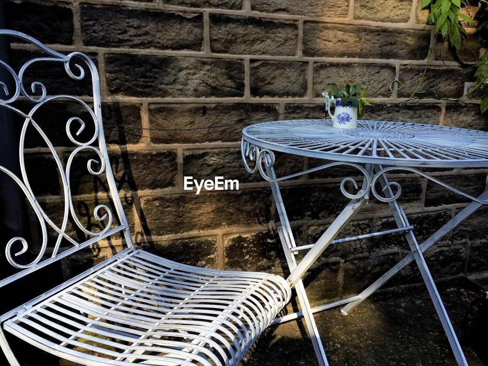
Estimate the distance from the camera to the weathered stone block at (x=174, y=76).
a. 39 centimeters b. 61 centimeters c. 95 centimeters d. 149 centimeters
d.
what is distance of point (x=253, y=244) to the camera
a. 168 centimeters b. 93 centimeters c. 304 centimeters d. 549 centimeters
a.
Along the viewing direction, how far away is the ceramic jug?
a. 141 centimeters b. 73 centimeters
a.
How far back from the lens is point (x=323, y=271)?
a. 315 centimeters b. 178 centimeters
b.
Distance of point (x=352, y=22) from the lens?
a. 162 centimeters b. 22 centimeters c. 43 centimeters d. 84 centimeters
a.
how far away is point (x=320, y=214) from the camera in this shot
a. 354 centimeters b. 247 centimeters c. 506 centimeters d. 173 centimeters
d.
